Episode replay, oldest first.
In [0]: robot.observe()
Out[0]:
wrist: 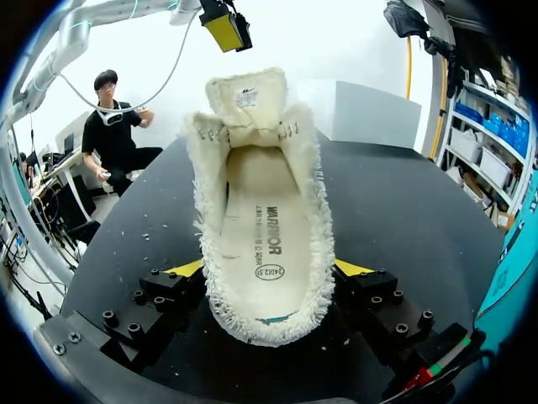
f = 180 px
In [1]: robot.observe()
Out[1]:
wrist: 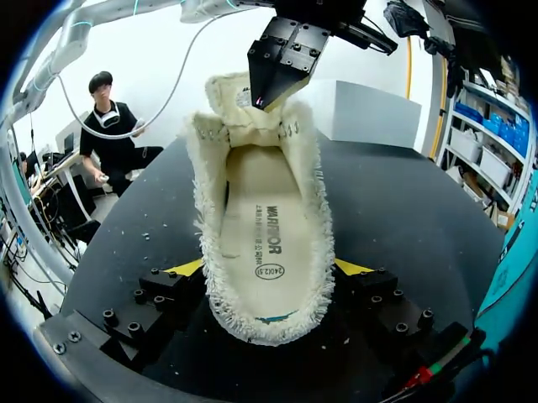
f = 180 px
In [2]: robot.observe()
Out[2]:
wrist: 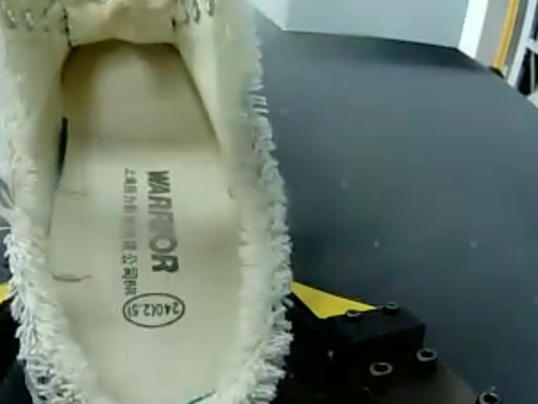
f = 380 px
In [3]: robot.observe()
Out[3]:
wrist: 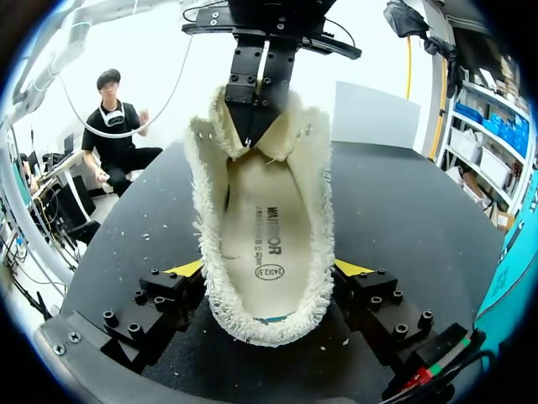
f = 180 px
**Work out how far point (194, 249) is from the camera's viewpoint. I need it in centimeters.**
13.9

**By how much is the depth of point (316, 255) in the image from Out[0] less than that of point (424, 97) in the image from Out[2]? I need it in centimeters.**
21.6

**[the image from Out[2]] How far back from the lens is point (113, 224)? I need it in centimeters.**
11.8

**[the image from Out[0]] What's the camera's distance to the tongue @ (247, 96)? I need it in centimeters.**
16.3

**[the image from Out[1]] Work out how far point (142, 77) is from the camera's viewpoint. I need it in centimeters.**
98.6

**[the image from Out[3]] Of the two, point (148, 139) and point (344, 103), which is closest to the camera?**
point (344, 103)

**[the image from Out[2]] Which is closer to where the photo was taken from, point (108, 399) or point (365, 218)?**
point (108, 399)

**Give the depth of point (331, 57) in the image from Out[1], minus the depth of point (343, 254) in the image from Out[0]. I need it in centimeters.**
94.1

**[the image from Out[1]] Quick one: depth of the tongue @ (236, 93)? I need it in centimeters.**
16.5

